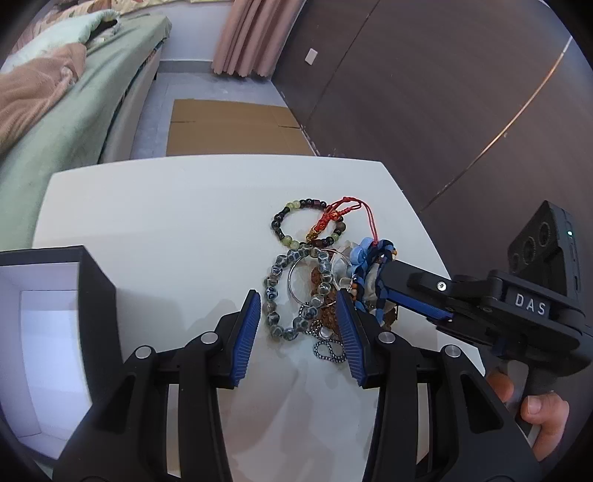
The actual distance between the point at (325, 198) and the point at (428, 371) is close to 20.3 cm.
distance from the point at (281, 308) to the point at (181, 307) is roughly 7.2 cm
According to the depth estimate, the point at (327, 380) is 14.4 cm from the camera.
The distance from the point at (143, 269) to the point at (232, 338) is 10.5 cm.
